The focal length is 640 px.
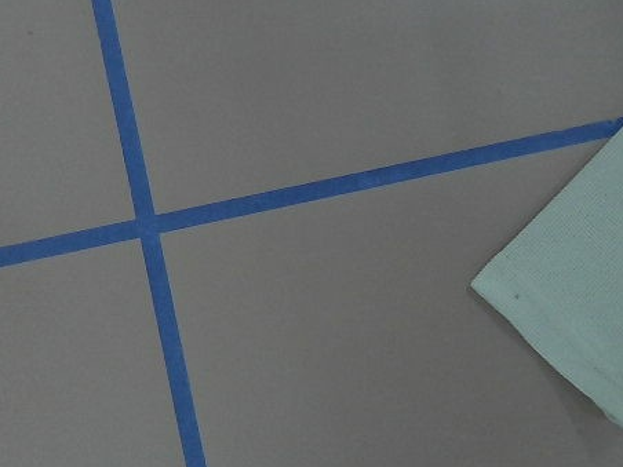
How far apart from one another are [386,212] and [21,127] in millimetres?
201

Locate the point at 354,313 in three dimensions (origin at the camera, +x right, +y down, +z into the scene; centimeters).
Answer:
(2.4, 4.4, 35.0)

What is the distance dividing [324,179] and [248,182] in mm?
41

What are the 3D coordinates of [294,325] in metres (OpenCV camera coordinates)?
(-0.009, 0.050, 0.349)

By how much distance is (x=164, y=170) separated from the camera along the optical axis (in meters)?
0.349

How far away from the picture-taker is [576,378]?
1.146 ft

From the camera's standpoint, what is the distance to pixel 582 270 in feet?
1.165

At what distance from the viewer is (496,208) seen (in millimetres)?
357

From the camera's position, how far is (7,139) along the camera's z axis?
34.6cm

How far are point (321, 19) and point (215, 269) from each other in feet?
0.493

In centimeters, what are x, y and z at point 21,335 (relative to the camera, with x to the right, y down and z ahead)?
(-15.1, 5.3, 34.2)

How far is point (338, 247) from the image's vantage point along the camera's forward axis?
13.84 inches

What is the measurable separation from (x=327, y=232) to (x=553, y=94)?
153 millimetres

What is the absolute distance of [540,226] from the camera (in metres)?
0.354

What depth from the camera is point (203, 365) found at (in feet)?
1.134

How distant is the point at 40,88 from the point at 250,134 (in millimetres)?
113

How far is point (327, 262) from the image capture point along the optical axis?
351 mm

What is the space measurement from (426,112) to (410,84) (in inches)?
0.71
